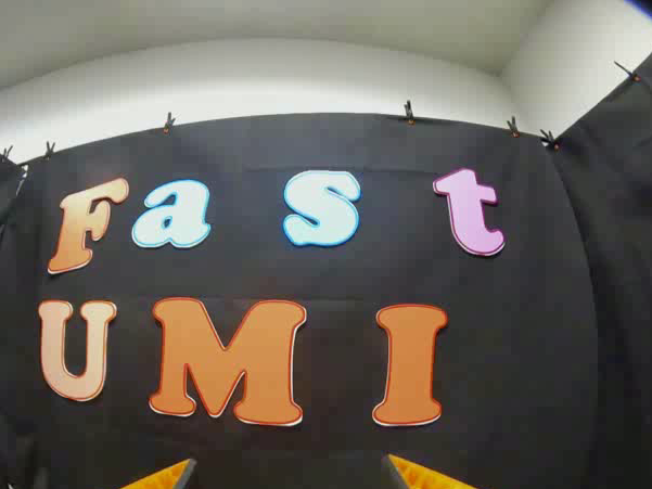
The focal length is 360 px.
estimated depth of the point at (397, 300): 804 mm
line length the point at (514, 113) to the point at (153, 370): 1782 mm
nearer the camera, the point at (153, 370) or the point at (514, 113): The point at (153, 370)
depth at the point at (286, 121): 1088 mm
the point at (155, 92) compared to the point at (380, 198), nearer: The point at (380, 198)
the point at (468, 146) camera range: 1057 mm
